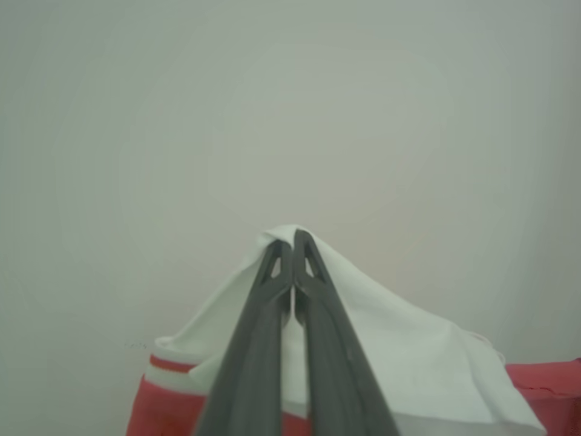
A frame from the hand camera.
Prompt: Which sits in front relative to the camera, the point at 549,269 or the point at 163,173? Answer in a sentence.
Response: Of the point at 549,269 and the point at 163,173, the one in front from the camera's view is the point at 163,173.

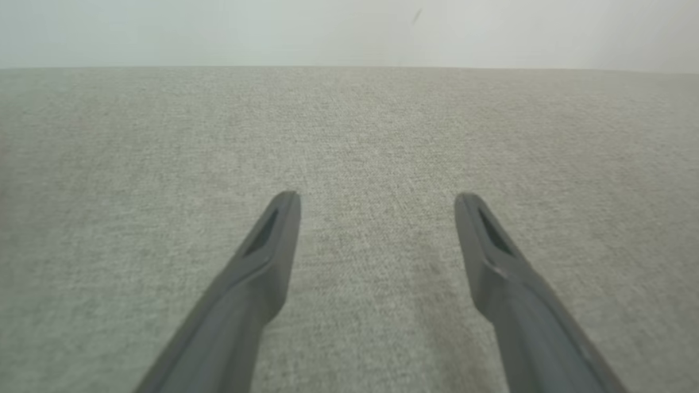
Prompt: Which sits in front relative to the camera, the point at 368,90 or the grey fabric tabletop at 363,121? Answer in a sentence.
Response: Of the point at 368,90 and the grey fabric tabletop at 363,121, the one in front from the camera's view is the grey fabric tabletop at 363,121.

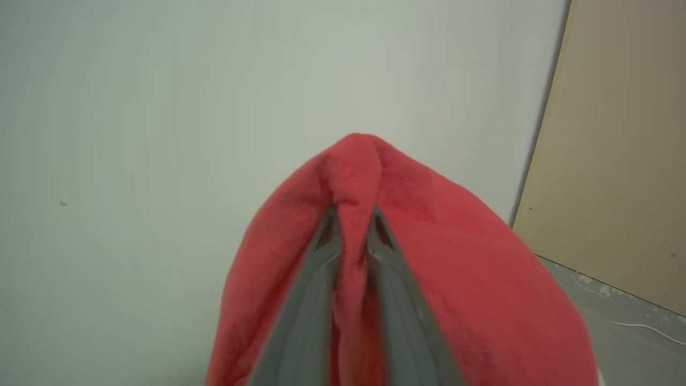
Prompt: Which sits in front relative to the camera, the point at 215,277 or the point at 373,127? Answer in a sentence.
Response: Of the point at 215,277 and the point at 373,127, the one in front from the camera's view is the point at 215,277.

